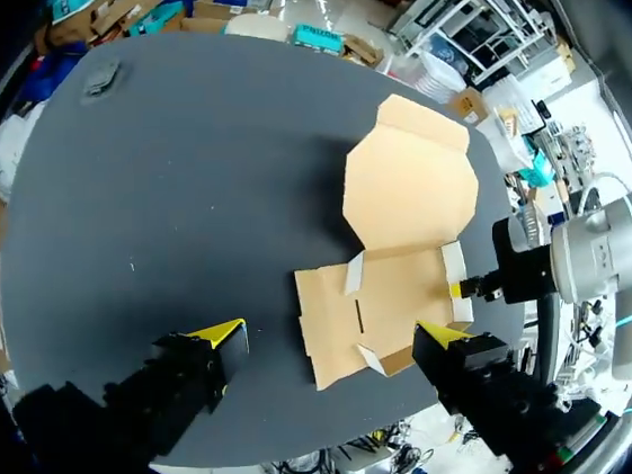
Tell me how far into the scene pixel (178, 315) sits, measured from the camera. Answer: Maybe 204 millimeters.
Tell me how far into the scene pixel (232, 381) sits, measured from the camera. Answer: Maybe 207 millimeters.
Tell me how far into the scene pixel (530, 186) sits, measured from the camera. Answer: Maybe 1145 millimeters.
Tell me how far into the scene pixel (400, 56) sits, measured from the camera. Answer: Maybe 2099 millimeters.
Tell me how far into the scene pixel (283, 227) sits, measured from the camera. Answer: Maybe 270 millimeters.
Tell me how far into the scene pixel (384, 47) sits, measured from the camera. Answer: Maybe 2047 millimeters.
Let me check the distance from pixel (232, 381) to pixel (364, 360). Answer: Close to 160 millimeters.
